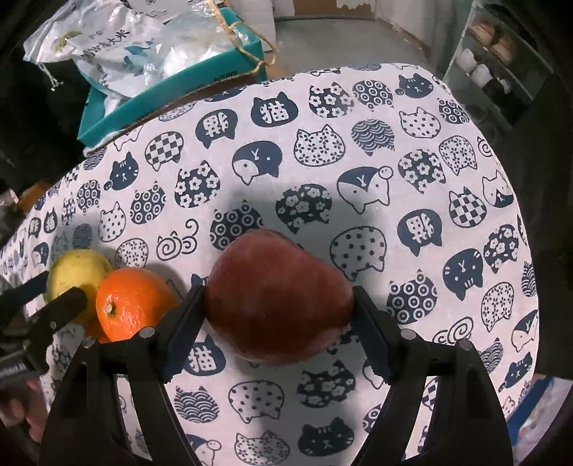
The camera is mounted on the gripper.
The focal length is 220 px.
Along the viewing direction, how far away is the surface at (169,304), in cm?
12

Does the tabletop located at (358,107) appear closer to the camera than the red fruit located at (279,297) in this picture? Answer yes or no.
no

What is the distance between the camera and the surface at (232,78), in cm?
28

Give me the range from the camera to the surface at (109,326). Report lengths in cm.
10

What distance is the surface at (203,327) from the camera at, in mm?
144

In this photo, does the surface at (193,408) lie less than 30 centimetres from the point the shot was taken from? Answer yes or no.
yes

